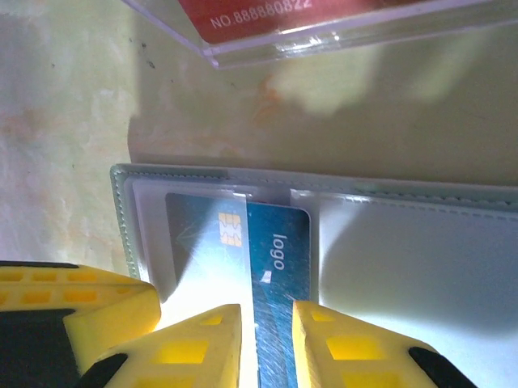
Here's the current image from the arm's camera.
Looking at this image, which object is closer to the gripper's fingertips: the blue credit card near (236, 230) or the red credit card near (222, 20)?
blue credit card
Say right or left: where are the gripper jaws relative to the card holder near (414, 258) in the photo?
left
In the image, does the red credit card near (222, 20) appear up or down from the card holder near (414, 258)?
up
